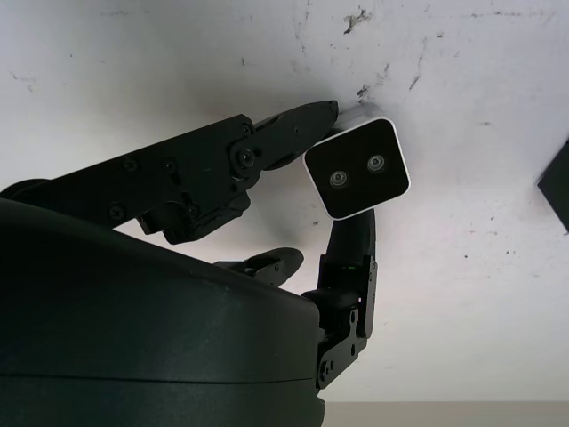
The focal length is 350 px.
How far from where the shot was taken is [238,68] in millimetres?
148

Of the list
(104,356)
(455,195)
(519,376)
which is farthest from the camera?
(519,376)

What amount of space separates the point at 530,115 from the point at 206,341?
176 mm

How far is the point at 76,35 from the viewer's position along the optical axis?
13.8 centimetres

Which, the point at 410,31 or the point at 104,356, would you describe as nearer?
the point at 104,356

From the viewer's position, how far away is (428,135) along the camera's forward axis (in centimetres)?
17.3

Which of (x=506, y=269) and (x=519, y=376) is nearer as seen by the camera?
(x=506, y=269)

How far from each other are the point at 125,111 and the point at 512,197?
21.7 cm

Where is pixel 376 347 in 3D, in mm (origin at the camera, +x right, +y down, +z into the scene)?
(92, 144, 377)

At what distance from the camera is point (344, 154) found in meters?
0.144

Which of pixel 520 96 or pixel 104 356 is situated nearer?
pixel 104 356

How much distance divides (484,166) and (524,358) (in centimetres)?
32.8

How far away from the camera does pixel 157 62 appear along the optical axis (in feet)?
0.478

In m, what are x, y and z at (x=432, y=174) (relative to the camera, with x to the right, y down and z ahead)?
(0.078, -0.022, 0.194)

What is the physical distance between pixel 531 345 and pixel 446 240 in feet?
0.773

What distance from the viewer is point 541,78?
14.9 centimetres

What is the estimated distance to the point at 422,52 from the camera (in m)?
0.142

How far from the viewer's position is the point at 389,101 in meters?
0.159

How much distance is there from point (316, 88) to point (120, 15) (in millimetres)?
82

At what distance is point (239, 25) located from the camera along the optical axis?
0.441 ft

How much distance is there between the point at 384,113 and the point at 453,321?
0.827 feet

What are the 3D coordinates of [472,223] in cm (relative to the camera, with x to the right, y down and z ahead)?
(11.7, 0.6, 22.5)

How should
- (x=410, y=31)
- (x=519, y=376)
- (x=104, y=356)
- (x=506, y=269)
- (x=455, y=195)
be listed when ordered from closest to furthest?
(x=104, y=356), (x=410, y=31), (x=455, y=195), (x=506, y=269), (x=519, y=376)
